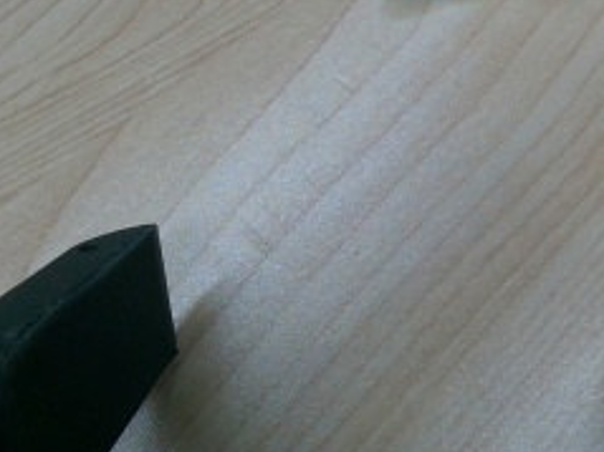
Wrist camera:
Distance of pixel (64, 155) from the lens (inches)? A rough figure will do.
5
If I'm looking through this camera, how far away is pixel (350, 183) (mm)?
108
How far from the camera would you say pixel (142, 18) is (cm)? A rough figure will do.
13
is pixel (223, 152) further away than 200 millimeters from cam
No
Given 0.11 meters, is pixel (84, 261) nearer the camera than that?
Yes
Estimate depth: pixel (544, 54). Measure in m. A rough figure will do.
0.11
